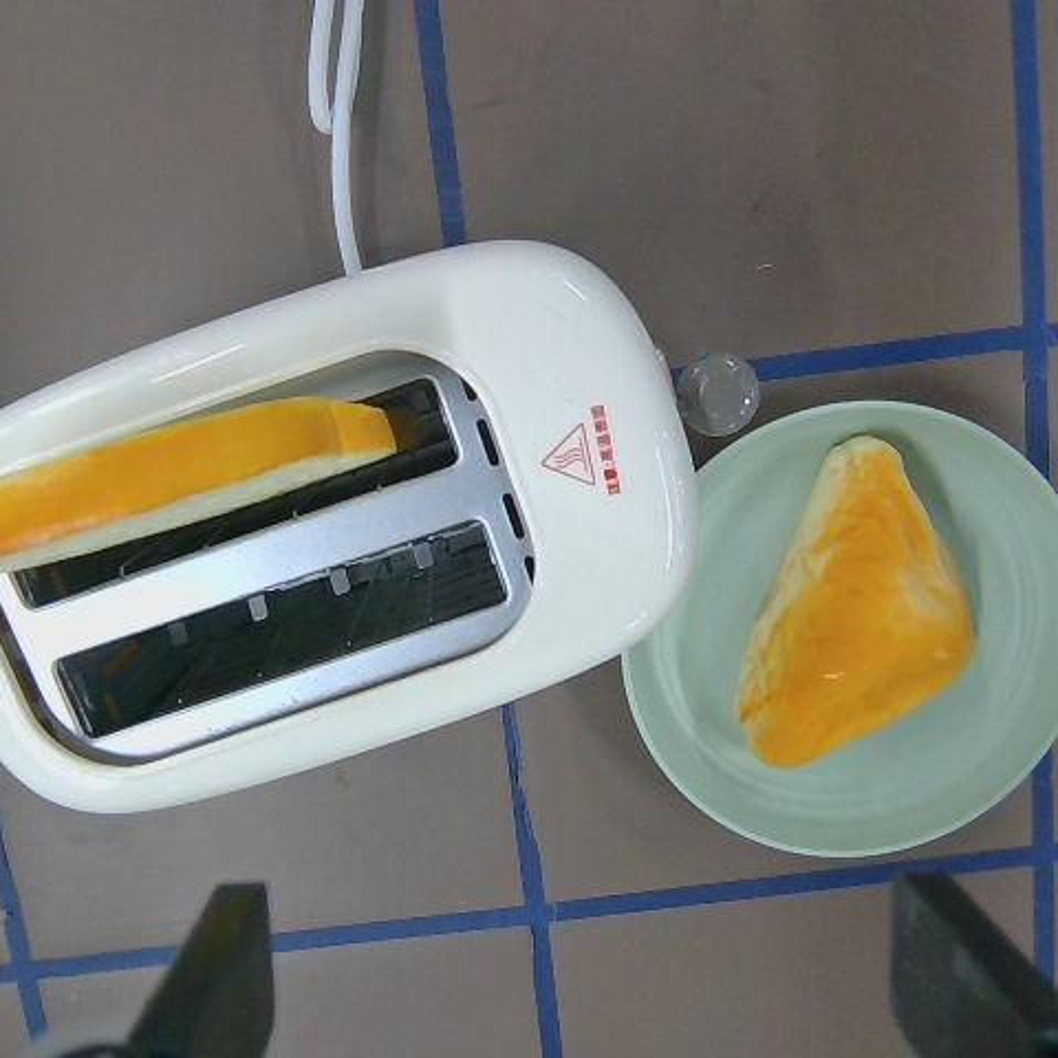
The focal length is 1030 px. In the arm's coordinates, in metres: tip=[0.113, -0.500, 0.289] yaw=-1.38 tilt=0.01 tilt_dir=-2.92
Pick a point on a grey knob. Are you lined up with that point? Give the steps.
Grey knob: pixel (719, 391)
Spot straight below the gripper: (541, 675)
Offset right in the image ≈ 0.054 m
Offset up in the image ≈ 0.079 m
Image right, in the arm's axes = (cos(yaw), sin(yaw)) = (cos(-1.38), sin(-1.38)) = (0.190, -0.982)
Image up, in the arm's axes = (-sin(yaw), cos(yaw)) = (0.982, 0.190)
Move = offset right * image right + offset up * image up = 0.054 * (0.190, -0.982) + 0.079 * (0.982, 0.190) = (0.088, -0.038) m
New position = tip + move = (0.113, -0.500) + (0.088, -0.038) = (0.201, -0.538) m
Length of the move = sqrt(0.088^2 + (-0.038)^2) = 0.096 m
Lined up (within 0.02 m)? 0.096 >= 0.02, so no
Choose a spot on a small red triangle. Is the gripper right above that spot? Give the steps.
Small red triangle: pixel (569, 452)
Spot straight below the gripper: (541, 675)
Offset right in the image ≈ 0.009 m
Offset up in the image ≈ 0.063 m
Image right, in the arm's axes = (cos(yaw), sin(yaw)) = (cos(-1.38), sin(-1.38)) = (0.190, -0.982)
Image up, in the arm's axes = (-sin(yaw), cos(yaw)) = (0.982, 0.190)
Move = offset right * image right + offset up * image up = 0.009 * (0.190, -0.982) + 0.063 * (0.982, 0.190) = (0.064, 0.003) m
New position = tip + move = (0.113, -0.500) + (0.064, 0.003) = (0.177, -0.497) m
Length of the move = sqrt(0.064^2 + 0.003^2) = 0.064 m
Lined up (within 0.02 m)? 0.064 >= 0.02, so no
